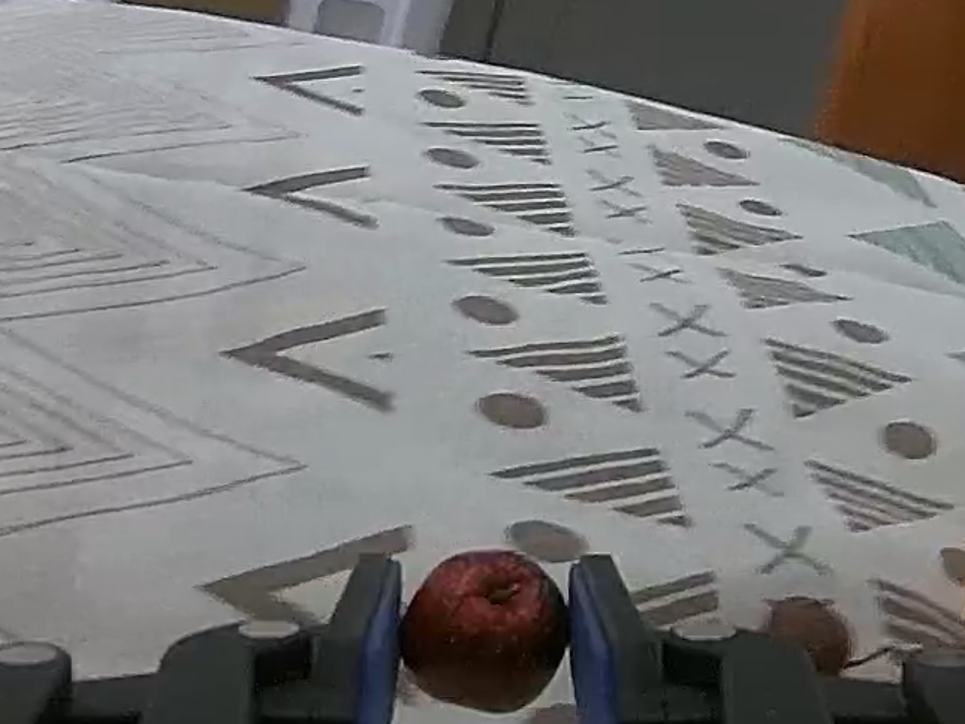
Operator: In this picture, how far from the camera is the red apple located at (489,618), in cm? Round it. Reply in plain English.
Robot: Around 13 cm.
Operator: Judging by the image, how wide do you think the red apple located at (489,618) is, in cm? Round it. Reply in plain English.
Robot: I'd say 2 cm.
